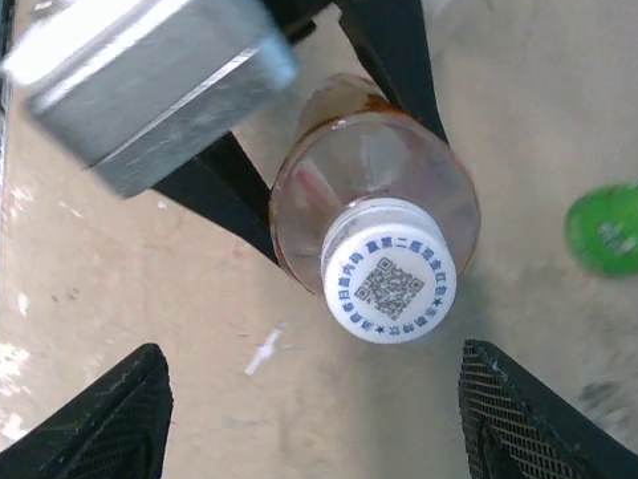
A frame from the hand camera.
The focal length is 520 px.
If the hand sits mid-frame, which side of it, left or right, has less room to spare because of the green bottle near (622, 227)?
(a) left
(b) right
b
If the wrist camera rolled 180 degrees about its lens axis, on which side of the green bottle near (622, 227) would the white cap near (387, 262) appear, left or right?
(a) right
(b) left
a
